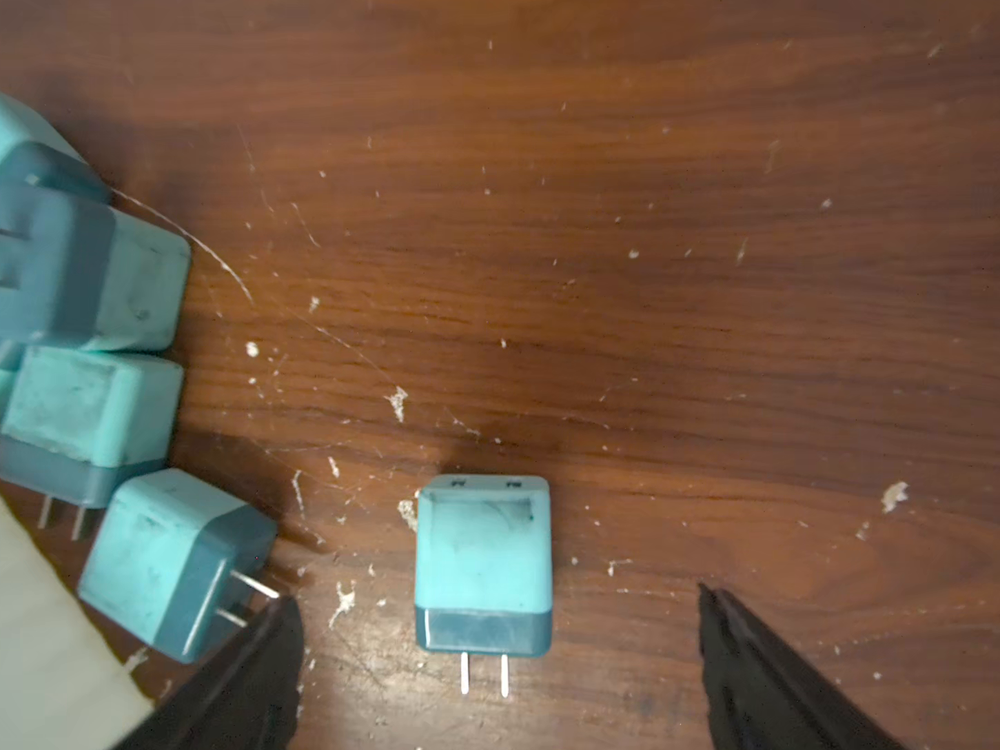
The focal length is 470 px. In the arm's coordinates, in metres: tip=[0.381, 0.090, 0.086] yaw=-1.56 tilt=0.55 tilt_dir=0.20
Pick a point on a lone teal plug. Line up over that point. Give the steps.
Lone teal plug: pixel (482, 565)
Going straight down, the gripper lands at: (490, 562)
Error right in the image ≈ -0.002 m
Error up in the image ≈ -0.001 m
Image right, in the arm's axes = (cos(yaw), sin(yaw)) = (cos(-1.56), sin(-1.56)) = (0.011, -1.000)
Image up, in the arm's axes = (-sin(yaw), cos(yaw)) = (1.000, 0.011)
Move = error right × image right + error up × image up = -0.002 × (0.011, -1.000) + (-0.001) × (1.000, 0.011) = (-0.001, 0.002) m
Target = tip + move = (0.381, 0.090) + (-0.001, 0.002) = (0.380, 0.092) m
Length of the move = √((-0.001)² + 0.002²) = 0.002 m
Lined up to begin with (within 0.02 m)? 0.002 < 0.02, so yes
